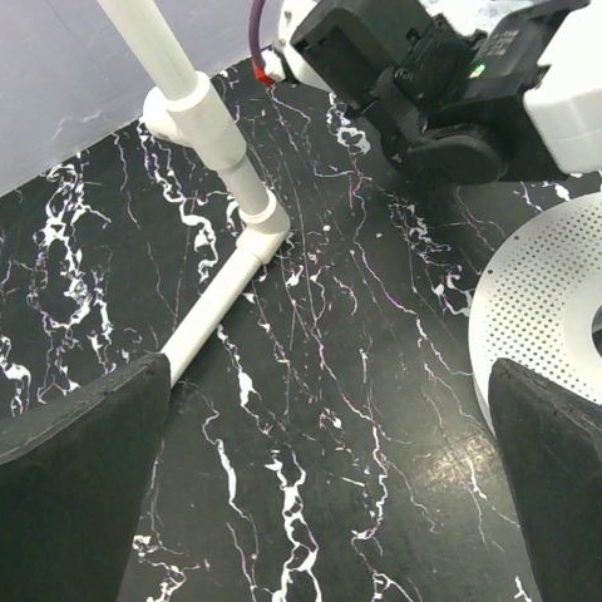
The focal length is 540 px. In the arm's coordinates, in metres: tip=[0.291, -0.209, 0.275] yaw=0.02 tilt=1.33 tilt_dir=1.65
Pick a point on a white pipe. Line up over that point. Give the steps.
White pipe: pixel (225, 289)
Going straight down, the gripper lands at: (425, 487)
Gap right in the image ≈ -0.153 m
Gap up in the image ≈ 0.161 m
Image right, in the arm's axes = (cos(yaw), sin(yaw)) = (cos(0.02), sin(0.02)) = (1.000, 0.020)
Image up, in the arm's axes = (-sin(yaw), cos(yaw)) = (-0.020, 1.000)
Move = gap right · image right + gap up · image up = -0.153 · (1.000, 0.020) + 0.161 · (-0.020, 1.000) = (-0.156, 0.158) m
Goal = tip + move = (0.291, -0.209) + (-0.156, 0.158) = (0.135, -0.051) m
Length of the move = √((-0.156)² + 0.158²) = 0.222 m
Already lined up (within 0.02 m)? 0.222 ≥ 0.02, so no
